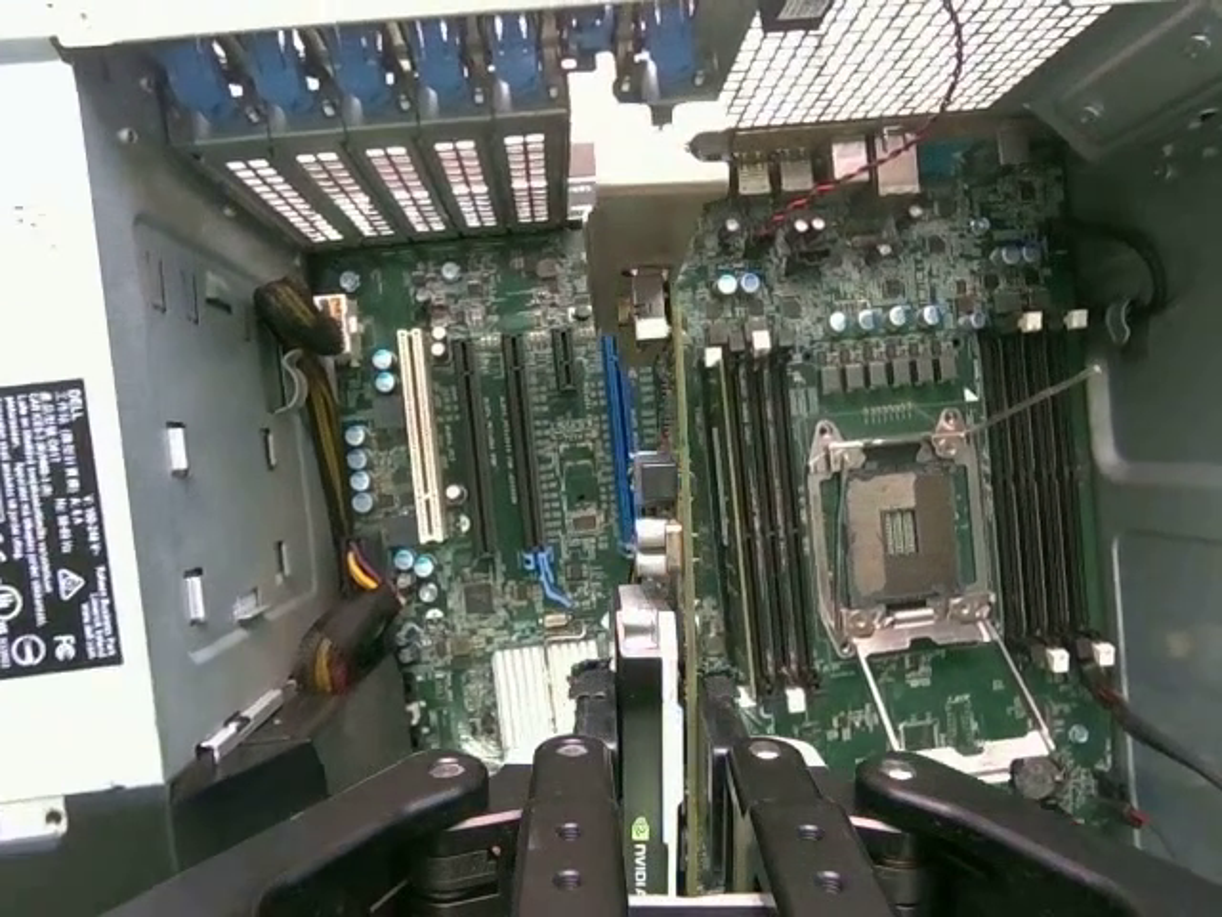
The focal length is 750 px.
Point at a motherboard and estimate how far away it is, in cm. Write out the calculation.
Position in the image: (888, 577)
Endpoints: (357, 520), (1090, 480)
Size in pixels = √((1090 - 357)² + (520 - 480)²) = 734 px
Real size ≈ 31.7 cm
Depth = focal length · real size / size in pixels = 750 · 31.7 / 734 = 32.4 cm
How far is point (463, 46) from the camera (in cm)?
19.7
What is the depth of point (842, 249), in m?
0.322
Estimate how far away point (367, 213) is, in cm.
27.2
